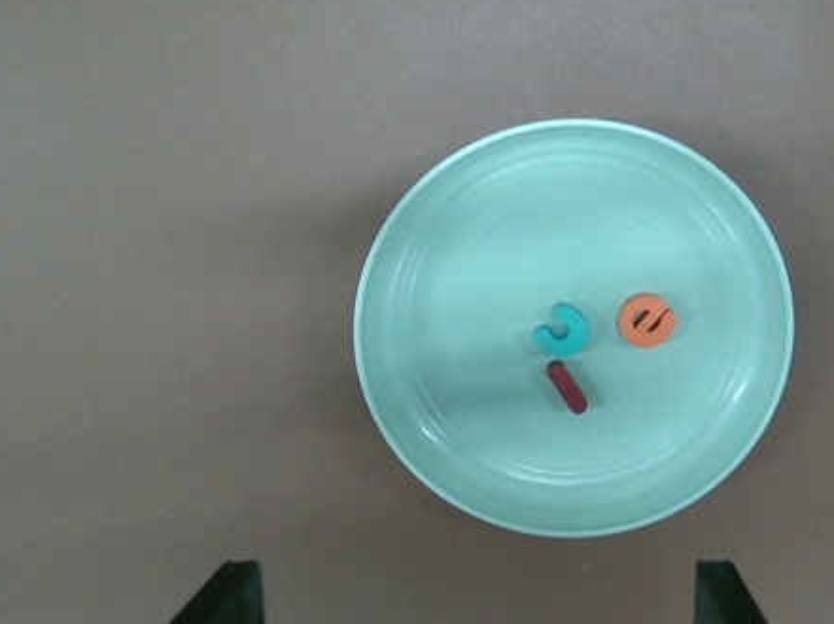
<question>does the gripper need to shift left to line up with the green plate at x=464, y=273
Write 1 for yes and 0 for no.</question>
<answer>1</answer>
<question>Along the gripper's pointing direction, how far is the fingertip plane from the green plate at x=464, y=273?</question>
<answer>18.1 cm</answer>
